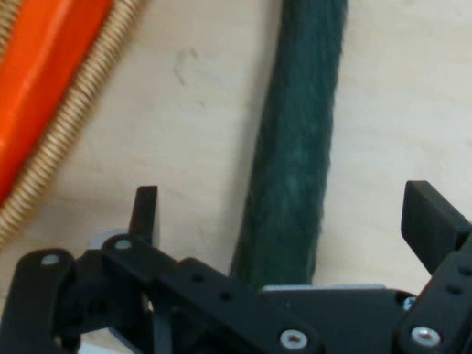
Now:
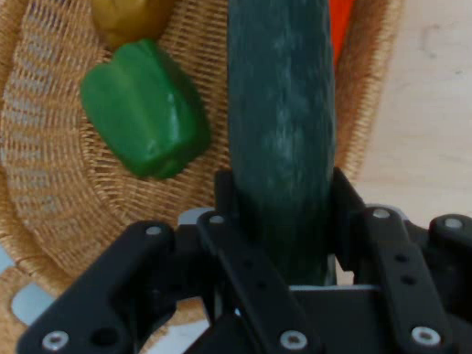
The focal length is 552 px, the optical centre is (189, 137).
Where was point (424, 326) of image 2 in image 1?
on the gripper
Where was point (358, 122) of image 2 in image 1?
[53, 137]
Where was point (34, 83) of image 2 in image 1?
out of view
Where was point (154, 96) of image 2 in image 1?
out of view
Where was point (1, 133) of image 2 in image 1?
out of view
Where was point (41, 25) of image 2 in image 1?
out of view
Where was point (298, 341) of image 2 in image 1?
on the gripper
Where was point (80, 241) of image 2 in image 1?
out of view
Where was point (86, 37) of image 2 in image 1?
out of view
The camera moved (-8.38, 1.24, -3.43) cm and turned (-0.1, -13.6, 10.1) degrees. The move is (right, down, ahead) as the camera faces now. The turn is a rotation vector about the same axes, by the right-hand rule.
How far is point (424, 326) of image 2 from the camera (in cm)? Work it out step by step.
Same point in image 1: it moves with the camera, so can't triangulate
Depth ≈ 9.6 cm
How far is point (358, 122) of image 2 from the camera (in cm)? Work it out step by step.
Same point in image 1: (53, 137)
Lens distortion: small
Corrected for the turn = (53, 137) rotated by (0.1, 13.6, -10.1) degrees = (188, 148)
Shift in x = 188 - 358 = -170 px
Pixels from centre = 188 - 189 = -1 px
Depth = (focal length · move right - pixels from centre · move ahead) / shift = (552 · (-8.38) - (-1) · (-3.43)) / (-170) = (-4625.76 - 3.43) / (-170) = -4629.19 / (-170) = 27.2 cm
